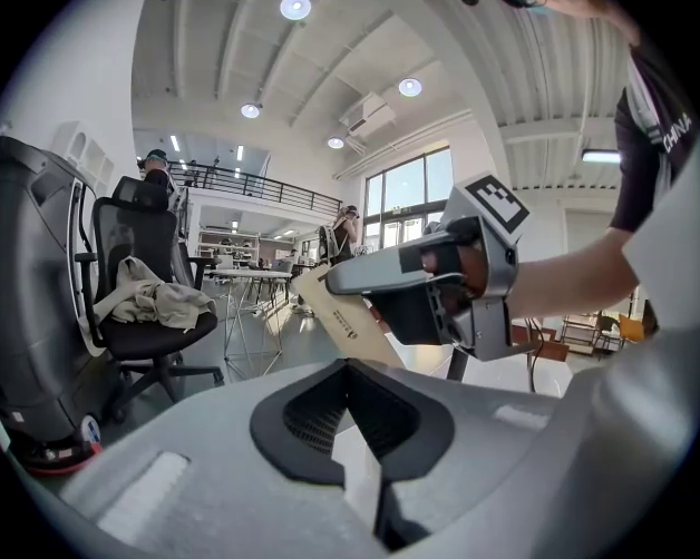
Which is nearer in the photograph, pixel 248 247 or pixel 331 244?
pixel 331 244

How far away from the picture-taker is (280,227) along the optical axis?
6158 mm

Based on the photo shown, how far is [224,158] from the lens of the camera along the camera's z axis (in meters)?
4.064

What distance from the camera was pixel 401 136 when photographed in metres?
4.052

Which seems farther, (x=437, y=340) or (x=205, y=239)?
(x=205, y=239)

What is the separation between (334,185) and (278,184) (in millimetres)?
2325

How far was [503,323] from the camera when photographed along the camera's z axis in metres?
0.098

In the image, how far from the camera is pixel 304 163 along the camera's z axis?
5.492m

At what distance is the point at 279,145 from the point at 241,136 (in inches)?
52.96

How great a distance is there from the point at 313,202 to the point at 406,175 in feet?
11.436

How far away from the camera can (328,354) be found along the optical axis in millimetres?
1372

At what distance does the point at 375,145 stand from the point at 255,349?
673.9 centimetres

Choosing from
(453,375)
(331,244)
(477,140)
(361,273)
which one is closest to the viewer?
(361,273)

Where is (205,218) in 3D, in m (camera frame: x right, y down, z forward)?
(-5.173, -2.168, 4.747)

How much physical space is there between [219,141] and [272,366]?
266.96 inches

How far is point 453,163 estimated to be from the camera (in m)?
3.372

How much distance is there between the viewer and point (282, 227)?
242.37 inches

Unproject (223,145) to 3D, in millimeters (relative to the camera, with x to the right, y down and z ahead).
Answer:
(-4117, -4374, 3798)

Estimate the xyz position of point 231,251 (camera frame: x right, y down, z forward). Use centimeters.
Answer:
(-380.4, -90.4, 471.9)

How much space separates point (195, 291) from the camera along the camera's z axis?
2.204ft

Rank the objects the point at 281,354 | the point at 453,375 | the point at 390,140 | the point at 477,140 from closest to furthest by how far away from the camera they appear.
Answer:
the point at 453,375 → the point at 281,354 → the point at 477,140 → the point at 390,140

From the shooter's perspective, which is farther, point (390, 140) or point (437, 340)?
point (390, 140)

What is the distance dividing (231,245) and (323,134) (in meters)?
5.315
